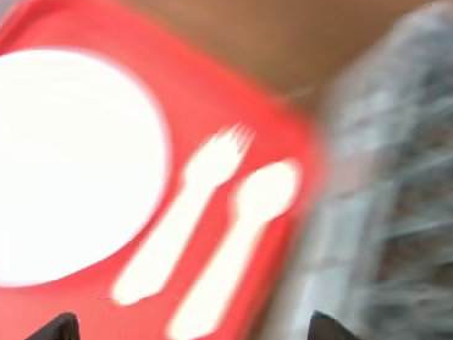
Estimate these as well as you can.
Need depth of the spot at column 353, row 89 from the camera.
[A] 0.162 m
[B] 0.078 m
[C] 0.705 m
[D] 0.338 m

[D]

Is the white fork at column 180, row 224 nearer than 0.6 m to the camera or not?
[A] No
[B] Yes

[B]

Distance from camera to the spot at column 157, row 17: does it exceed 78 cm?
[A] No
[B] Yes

[A]

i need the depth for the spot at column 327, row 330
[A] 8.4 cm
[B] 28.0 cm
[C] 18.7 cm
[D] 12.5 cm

[A]

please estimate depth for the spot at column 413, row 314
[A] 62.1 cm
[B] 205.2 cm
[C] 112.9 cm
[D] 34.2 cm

[D]

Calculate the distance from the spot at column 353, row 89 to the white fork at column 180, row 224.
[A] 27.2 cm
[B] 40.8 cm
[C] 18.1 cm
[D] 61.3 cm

[C]

